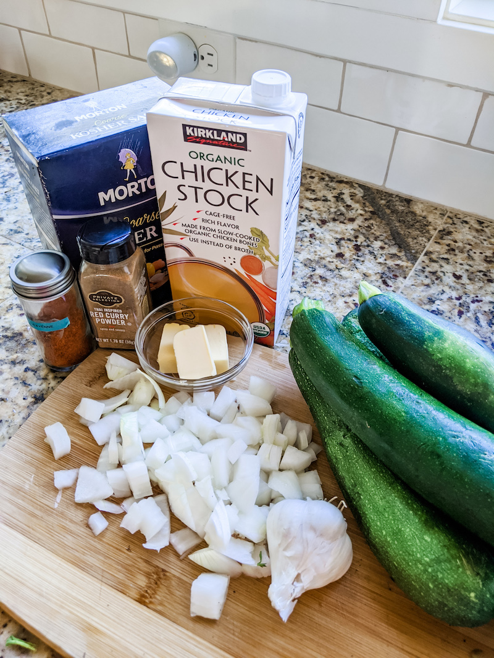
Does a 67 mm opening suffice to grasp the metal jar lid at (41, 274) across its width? Yes.
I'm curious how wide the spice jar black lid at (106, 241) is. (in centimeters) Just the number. 4.4
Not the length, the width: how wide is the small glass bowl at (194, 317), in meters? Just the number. 0.102
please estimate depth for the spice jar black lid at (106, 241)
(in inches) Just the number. 22.8
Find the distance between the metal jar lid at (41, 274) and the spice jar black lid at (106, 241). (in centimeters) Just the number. 5.8
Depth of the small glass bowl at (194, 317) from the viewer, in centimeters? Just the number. 68.3
